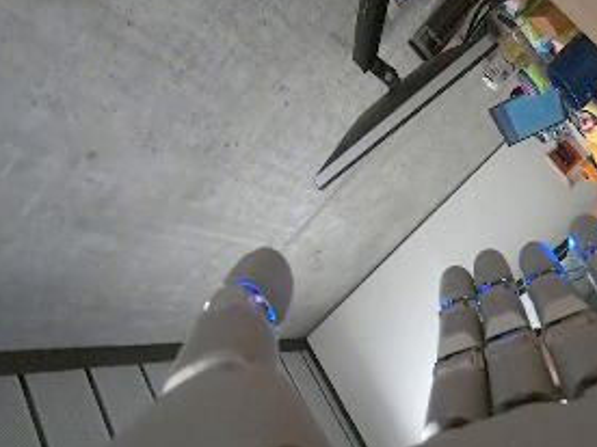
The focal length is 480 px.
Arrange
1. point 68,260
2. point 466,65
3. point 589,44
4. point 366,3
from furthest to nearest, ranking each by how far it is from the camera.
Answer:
point 68,260, point 366,3, point 466,65, point 589,44

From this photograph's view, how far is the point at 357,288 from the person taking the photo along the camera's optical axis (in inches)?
104.05

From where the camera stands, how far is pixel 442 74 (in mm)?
784

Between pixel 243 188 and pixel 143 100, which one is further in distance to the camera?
pixel 243 188

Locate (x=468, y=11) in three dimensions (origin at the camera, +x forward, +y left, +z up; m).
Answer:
(0.670, -0.242, 0.271)

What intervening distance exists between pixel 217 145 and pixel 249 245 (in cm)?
50.8

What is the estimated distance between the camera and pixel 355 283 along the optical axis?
8.533 ft

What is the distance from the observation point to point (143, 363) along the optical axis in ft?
6.461

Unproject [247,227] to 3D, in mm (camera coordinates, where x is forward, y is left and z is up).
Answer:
(1794, 162, -22)

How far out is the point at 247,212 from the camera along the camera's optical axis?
1727 mm

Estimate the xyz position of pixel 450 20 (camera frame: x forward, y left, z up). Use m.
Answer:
(0.669, -0.217, 0.258)

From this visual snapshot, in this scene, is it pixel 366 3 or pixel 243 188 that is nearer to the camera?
pixel 366 3

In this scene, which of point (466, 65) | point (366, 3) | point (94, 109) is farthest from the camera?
point (94, 109)

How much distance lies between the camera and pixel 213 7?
115.1 centimetres

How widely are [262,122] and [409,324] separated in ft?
4.576

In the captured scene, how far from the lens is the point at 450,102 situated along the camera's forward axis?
182.9 centimetres

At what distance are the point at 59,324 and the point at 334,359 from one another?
1413 mm

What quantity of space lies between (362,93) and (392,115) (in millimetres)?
775

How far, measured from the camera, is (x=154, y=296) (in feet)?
6.000

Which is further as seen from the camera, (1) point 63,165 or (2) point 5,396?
(2) point 5,396

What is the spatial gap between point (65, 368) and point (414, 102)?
58.19 inches

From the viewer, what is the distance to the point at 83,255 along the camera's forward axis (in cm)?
151.3

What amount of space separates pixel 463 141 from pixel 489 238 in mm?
471
